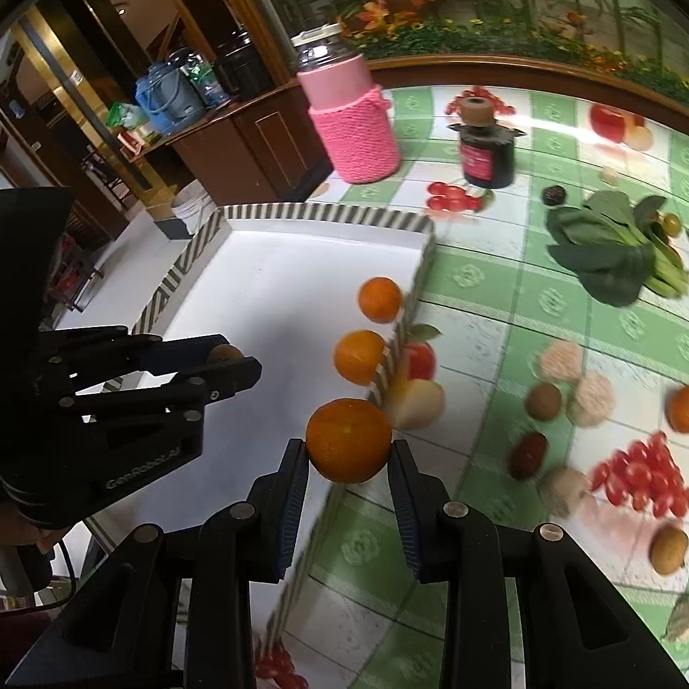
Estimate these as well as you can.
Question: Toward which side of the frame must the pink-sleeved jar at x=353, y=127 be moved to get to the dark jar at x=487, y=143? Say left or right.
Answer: right

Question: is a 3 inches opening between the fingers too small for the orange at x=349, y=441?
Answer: Nope

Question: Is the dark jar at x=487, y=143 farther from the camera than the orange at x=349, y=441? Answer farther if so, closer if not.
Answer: farther

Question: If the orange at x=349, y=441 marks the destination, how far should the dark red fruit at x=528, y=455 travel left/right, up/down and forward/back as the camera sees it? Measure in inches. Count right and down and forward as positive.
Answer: -3.8, -0.9, -1.7

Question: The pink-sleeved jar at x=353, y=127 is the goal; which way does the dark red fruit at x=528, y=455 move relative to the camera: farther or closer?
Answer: farther

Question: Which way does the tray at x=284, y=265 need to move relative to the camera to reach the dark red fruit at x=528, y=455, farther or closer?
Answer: closer

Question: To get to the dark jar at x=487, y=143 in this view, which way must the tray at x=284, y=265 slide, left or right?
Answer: right

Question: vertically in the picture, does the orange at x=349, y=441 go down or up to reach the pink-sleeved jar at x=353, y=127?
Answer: up

